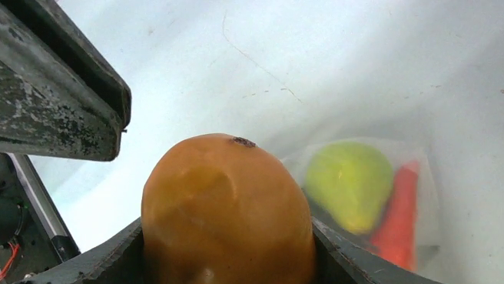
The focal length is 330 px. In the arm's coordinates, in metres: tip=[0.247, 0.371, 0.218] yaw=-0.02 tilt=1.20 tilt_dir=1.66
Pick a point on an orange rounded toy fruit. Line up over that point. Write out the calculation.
Orange rounded toy fruit: pixel (230, 249)
Spot straight below the gripper: (228, 224)
Offset right in the picture ≈ 0.014 m
Offset up in the picture ≈ -0.018 m
Picture right, in the arm's axes = (cos(yaw), sin(yaw)) = (cos(-0.02), sin(-0.02)) = (1.000, -0.020)
Picture up, in the arm's axes = (-sin(yaw), cos(yaw)) = (0.020, 1.000)
Move = offset right * picture right + offset up * picture up = 0.014 * (1.000, -0.020) + (-0.018) * (0.020, 1.000) = (0.014, -0.018) m
Target = tip + move = (0.247, 0.371) + (0.014, -0.018) = (0.261, 0.353) m
Distance to move = sqrt(0.014^2 + (-0.018)^2) = 0.023 m
Already lined up (within 0.02 m)? 0.023 >= 0.02, so no
